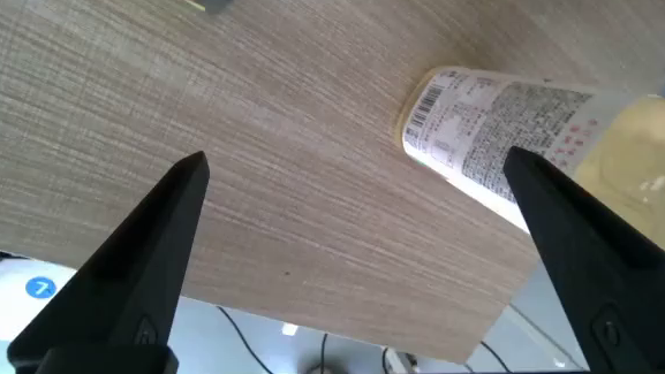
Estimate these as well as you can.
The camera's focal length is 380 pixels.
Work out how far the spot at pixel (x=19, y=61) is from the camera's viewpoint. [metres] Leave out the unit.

0.166

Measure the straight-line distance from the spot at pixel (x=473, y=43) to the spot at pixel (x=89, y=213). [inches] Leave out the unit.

9.7

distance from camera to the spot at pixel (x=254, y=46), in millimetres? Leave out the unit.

195

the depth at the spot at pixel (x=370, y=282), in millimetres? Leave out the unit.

287

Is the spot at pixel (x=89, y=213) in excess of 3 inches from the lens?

Yep.

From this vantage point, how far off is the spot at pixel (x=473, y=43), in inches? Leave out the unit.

9.2

